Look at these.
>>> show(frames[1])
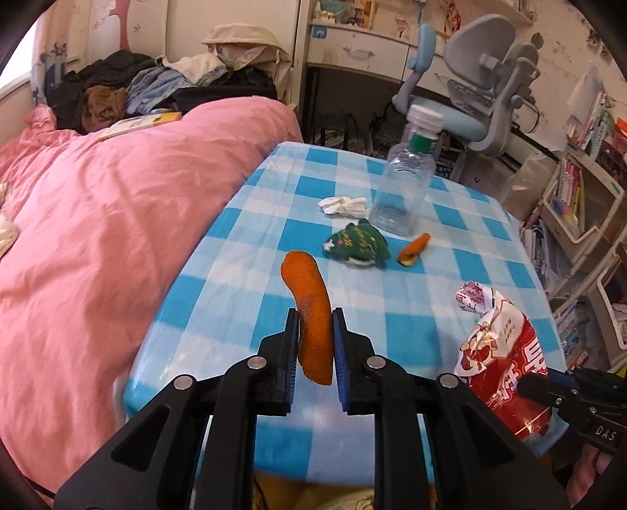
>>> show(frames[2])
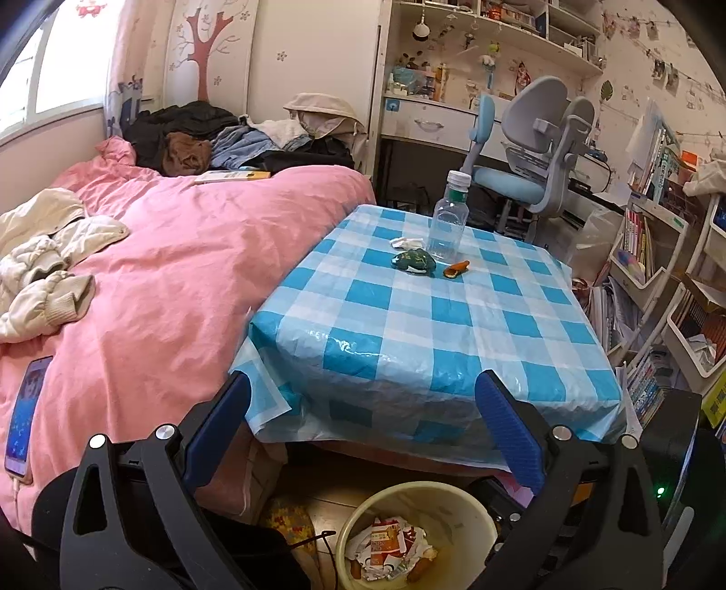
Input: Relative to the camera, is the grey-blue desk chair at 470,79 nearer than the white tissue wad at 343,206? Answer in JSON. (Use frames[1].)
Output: {"answer": false}
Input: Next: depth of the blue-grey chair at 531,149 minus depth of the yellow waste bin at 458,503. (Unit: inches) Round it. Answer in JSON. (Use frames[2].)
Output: {"answer_in": 17}
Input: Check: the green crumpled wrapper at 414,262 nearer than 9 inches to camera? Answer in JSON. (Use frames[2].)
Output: {"answer": false}
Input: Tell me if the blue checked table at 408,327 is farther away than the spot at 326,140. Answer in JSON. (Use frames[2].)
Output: {"answer": false}
